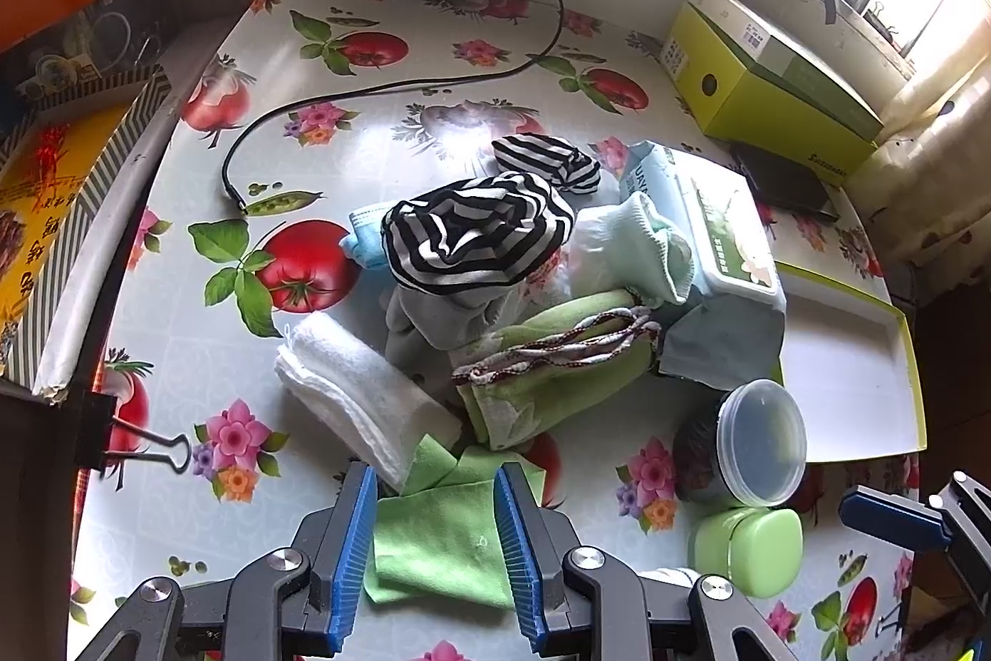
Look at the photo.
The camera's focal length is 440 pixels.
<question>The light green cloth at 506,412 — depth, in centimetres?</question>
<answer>20.9 centimetres.</answer>
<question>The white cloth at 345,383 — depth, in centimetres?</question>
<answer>21.9 centimetres.</answer>
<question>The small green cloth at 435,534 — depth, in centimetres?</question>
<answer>21.2 centimetres.</answer>
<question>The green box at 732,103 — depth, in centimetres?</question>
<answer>29.3 centimetres.</answer>
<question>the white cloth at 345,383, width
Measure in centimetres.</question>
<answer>4.5 centimetres.</answer>
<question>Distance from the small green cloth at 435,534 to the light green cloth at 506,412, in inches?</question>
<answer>2.8 inches.</answer>
